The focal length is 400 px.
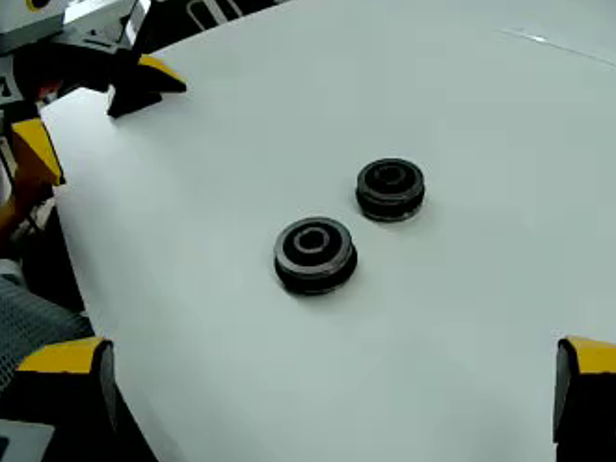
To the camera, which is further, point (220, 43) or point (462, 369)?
point (220, 43)

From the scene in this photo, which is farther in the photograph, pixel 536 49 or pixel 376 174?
pixel 536 49

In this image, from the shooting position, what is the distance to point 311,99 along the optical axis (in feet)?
1.216

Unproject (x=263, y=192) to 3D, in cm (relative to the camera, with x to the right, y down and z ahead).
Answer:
(-3.2, -2.7, 27.9)

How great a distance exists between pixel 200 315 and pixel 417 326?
11.5 centimetres

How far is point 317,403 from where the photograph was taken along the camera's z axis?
16.7 centimetres

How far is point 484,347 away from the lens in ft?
0.554

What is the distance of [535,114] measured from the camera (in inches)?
11.66

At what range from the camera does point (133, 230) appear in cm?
27.0

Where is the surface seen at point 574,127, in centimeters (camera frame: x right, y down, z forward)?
(22.8, -8.0, 27.3)

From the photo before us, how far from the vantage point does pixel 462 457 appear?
13.6 centimetres

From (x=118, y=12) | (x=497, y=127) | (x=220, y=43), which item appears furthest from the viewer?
(x=118, y=12)

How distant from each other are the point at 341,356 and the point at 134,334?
11.6 centimetres

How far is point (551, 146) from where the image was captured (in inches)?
10.30

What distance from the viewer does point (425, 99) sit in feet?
1.116

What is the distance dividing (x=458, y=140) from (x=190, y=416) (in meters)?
0.263

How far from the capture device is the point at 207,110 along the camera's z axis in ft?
1.278

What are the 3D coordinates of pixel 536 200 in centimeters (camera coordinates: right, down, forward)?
(14.9, -1.5, 22.6)

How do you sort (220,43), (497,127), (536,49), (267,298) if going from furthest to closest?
(220,43), (536,49), (497,127), (267,298)

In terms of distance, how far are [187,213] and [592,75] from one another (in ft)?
1.438

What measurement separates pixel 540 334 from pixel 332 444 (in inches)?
4.32

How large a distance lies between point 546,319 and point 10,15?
0.375 meters

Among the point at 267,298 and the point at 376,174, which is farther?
the point at 376,174
